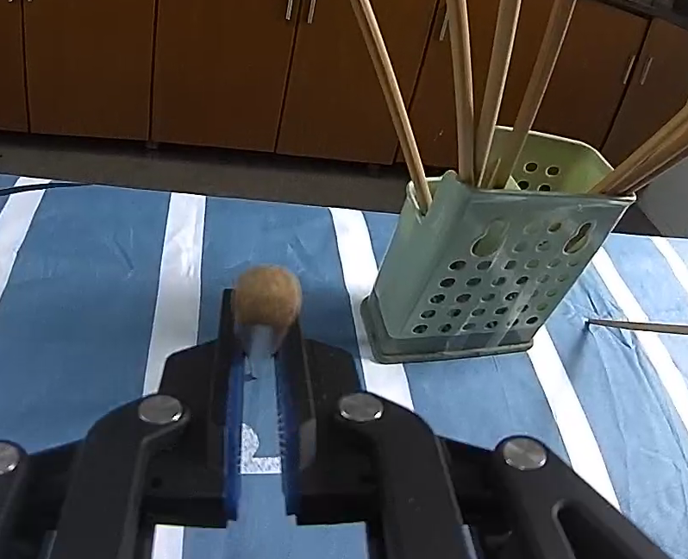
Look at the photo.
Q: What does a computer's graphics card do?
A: It processes and produces the images shown on the screen.
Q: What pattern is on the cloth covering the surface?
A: Blue with white stripes
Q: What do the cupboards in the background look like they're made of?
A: They look like they are made of wood.
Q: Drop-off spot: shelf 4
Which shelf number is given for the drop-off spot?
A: Shelf 4
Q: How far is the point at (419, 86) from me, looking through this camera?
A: The point at (419, 86) appears at a camera distance of 1446 mm.
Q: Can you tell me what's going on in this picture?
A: A black gripper holds a small object with a rounded tan top above a striped cloth, next to a pale green holder with thin sticks in it and brown cupboards behind.
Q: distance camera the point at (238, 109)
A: The depth of the point at (238, 109) is 1401 mm.
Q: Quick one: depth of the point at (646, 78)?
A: The point at (646, 78) has a depth from the camera of 1539 mm.
